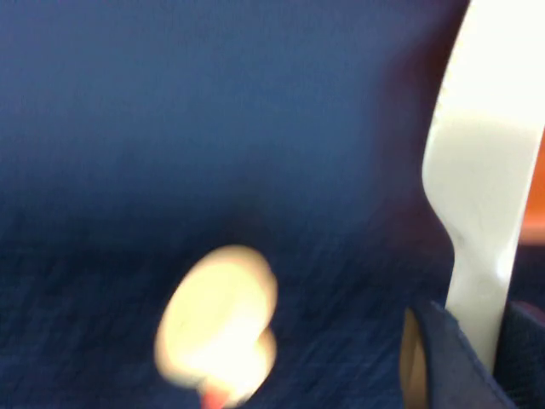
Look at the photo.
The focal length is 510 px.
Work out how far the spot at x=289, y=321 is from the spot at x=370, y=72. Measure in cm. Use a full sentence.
A string stretched from the spot at x=289, y=321 to the spot at x=370, y=72 would measure 14.4 cm.
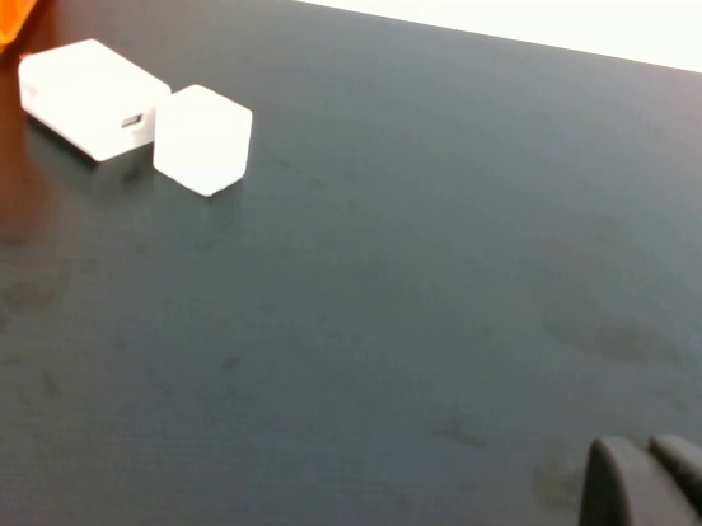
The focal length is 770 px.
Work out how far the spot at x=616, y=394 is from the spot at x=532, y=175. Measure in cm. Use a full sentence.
A string stretched from the spot at x=616, y=394 to the spot at x=532, y=175 would measure 15.7 cm.
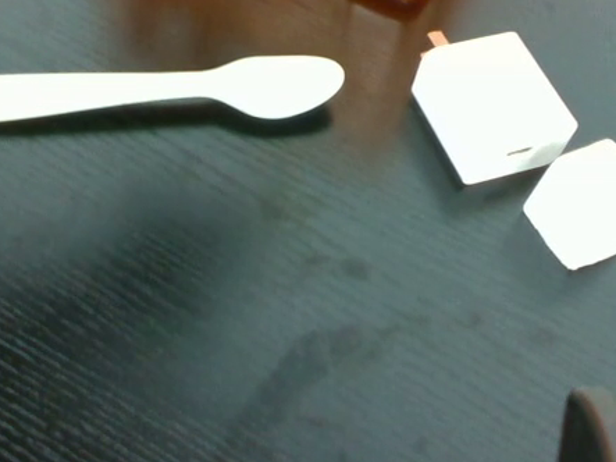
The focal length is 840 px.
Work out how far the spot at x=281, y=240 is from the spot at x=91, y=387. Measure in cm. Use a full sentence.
A string stretched from the spot at x=281, y=240 to the spot at x=91, y=387 would measure 8.9 cm.
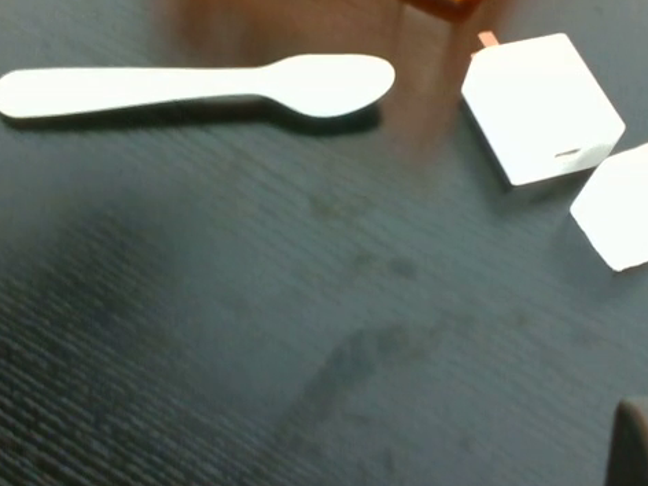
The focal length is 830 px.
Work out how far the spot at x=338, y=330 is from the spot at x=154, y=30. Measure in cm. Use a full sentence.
A string stretched from the spot at x=338, y=330 to the spot at x=154, y=30 would measure 16.1 cm.
